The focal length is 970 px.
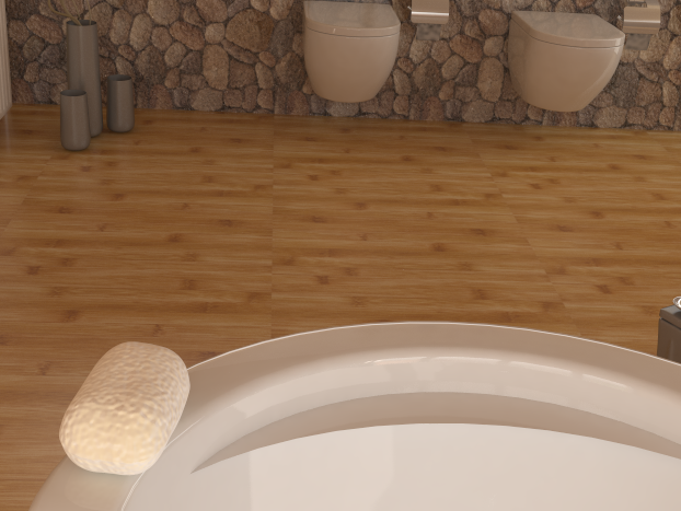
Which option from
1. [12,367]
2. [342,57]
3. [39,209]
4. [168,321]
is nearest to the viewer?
[12,367]

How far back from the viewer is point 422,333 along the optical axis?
1.18 meters

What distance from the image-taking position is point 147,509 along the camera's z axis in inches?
36.5

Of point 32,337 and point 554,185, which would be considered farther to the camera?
point 554,185

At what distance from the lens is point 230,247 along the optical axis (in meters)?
2.99

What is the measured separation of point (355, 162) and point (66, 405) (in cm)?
186

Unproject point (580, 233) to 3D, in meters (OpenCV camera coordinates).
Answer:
(0.80, -0.07, 3.27)

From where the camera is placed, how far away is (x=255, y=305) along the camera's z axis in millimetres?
2662

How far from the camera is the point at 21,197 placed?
3.24 meters

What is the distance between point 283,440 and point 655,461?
1.40 feet

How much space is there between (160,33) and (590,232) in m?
1.97

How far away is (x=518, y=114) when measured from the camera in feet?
14.1

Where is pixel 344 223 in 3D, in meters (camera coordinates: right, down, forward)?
(0.01, -0.11, 3.21)

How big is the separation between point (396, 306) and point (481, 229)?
2.16ft

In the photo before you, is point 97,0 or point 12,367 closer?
point 12,367

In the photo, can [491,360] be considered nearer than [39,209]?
Yes

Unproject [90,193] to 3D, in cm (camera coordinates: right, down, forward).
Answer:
(-86, -21, 331)

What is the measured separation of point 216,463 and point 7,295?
1.76 m

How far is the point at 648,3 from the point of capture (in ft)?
13.2

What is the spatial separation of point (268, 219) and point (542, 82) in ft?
4.37

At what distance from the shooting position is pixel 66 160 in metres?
3.58

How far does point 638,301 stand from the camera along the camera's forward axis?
284 centimetres

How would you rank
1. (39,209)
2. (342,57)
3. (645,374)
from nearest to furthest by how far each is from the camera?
(645,374) < (39,209) < (342,57)
